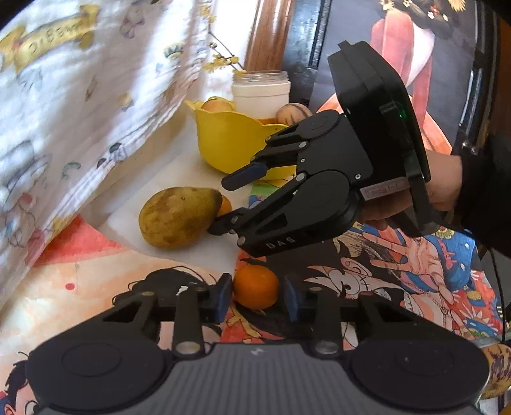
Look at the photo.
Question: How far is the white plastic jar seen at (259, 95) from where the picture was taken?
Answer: Roughly 27.5 cm

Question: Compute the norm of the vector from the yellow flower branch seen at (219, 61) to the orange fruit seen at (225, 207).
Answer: Roughly 24.7 cm

